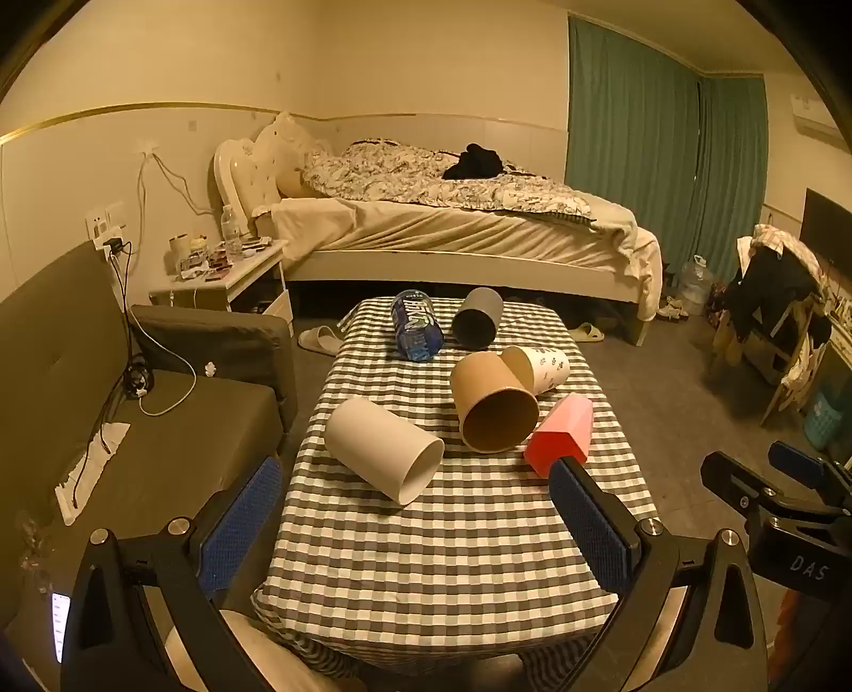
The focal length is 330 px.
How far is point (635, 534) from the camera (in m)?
0.061
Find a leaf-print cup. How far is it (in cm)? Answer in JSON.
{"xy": [541, 367], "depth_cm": 38.2}
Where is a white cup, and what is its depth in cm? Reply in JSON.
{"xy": [384, 450], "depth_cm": 27.5}
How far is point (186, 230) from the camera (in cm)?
103.5
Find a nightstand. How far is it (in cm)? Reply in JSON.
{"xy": [235, 273], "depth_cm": 93.7}
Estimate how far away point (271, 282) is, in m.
1.312
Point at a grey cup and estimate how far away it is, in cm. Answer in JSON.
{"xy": [476, 316], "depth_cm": 48.9}
